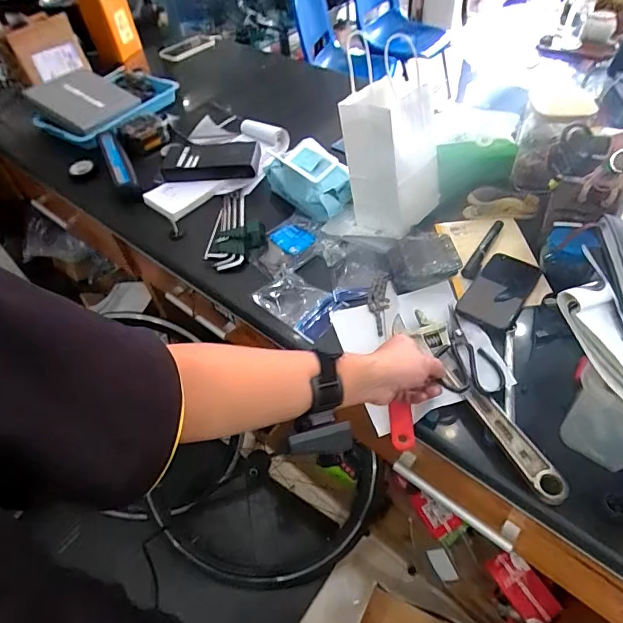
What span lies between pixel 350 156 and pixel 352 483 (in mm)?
903

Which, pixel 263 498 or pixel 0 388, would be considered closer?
pixel 0 388

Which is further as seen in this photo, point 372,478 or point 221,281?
point 372,478

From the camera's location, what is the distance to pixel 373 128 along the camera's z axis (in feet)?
2.307

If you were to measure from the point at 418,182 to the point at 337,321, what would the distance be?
0.940ft

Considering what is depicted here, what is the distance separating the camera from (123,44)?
1591 mm

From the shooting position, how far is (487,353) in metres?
0.615

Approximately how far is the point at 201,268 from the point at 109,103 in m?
0.634

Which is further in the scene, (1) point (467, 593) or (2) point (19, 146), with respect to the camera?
(2) point (19, 146)

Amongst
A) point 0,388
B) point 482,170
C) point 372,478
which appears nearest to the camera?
point 0,388

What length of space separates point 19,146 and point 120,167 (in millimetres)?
562

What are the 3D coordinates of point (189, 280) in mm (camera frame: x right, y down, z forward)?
(-220, -57, 816)

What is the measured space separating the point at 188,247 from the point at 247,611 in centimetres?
100.8

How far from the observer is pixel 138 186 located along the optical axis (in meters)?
0.922

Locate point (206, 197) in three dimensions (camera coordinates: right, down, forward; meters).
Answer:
(-0.221, -0.241, 0.946)

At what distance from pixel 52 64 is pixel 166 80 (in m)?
0.368

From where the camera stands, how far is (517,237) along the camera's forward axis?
0.789m

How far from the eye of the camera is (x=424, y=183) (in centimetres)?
79.2

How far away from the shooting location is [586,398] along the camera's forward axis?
48.9cm

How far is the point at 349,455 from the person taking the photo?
4.176 ft

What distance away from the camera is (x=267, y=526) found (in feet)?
4.582

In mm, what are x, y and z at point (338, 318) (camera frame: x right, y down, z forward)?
(43, 11, 719)

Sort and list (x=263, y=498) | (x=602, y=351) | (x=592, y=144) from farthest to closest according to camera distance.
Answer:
1. (x=263, y=498)
2. (x=592, y=144)
3. (x=602, y=351)
